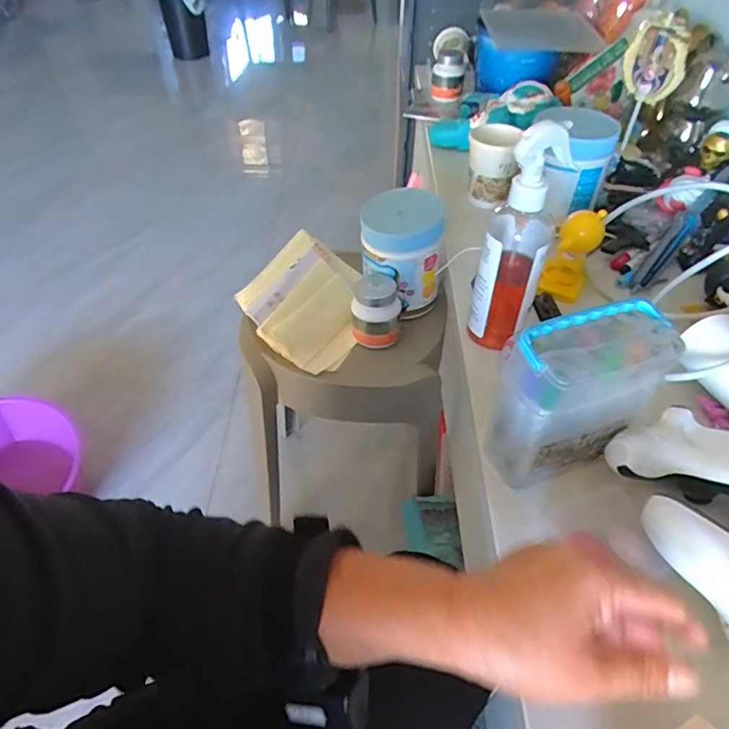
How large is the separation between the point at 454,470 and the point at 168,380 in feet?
2.347

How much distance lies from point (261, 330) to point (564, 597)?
0.439 m

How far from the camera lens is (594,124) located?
55.7 cm

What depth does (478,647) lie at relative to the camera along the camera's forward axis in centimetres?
25.1

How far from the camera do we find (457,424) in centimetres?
74.2

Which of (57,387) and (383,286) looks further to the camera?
(57,387)

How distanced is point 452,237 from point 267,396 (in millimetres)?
345

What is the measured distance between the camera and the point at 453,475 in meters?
0.736

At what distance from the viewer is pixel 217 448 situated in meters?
1.086

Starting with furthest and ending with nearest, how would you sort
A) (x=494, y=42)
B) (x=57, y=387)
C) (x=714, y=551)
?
(x=57, y=387) → (x=494, y=42) → (x=714, y=551)

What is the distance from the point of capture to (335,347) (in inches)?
24.93

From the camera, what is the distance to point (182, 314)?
4.292 feet

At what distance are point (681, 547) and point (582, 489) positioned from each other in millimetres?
85

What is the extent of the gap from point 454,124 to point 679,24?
0.308 meters

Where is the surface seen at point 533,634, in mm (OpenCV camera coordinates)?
(80, 127, 247)

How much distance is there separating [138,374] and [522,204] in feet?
3.305

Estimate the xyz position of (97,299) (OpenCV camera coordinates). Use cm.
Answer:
(-67.5, -16.3, 133.0)

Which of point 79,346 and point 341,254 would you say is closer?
point 341,254

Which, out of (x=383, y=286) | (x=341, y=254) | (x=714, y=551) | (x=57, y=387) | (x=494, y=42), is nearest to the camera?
(x=714, y=551)

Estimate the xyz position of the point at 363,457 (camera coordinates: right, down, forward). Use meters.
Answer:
(-0.002, 0.201, 1.143)

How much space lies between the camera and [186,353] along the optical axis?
3.933ft

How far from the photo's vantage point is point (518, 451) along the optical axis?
393 mm

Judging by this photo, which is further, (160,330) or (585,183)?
(160,330)
